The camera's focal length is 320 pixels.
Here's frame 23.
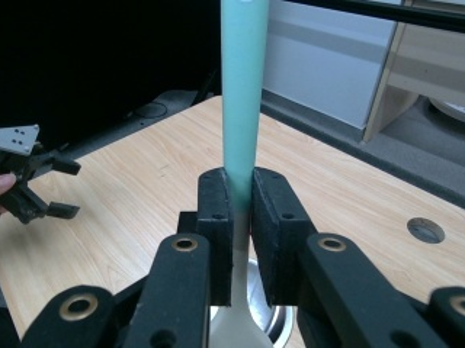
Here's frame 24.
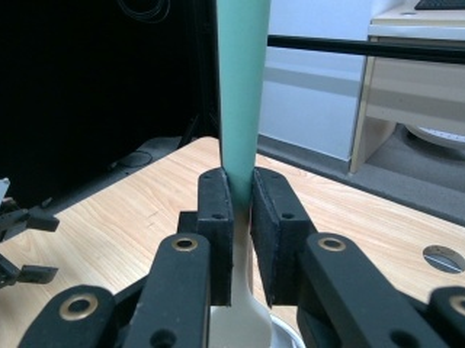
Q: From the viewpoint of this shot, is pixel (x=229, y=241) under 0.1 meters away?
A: Yes
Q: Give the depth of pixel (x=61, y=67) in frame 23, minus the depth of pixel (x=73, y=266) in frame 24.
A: 0.90 meters
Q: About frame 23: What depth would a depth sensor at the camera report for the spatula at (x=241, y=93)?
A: 0.08 meters
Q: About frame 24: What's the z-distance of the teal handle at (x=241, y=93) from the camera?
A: 0.08 meters
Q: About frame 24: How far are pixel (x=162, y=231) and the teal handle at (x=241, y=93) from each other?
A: 0.47 meters
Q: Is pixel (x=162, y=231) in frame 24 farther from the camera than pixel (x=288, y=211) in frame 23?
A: Yes
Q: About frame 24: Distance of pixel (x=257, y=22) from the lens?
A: 0.07 meters
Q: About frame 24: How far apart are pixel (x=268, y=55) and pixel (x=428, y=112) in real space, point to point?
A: 0.80 meters
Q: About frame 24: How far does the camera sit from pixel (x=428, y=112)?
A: 1.37 meters
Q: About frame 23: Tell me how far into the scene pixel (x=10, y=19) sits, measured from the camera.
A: 1.14 meters
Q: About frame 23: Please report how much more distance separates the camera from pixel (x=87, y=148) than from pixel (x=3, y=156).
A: 1.28 meters
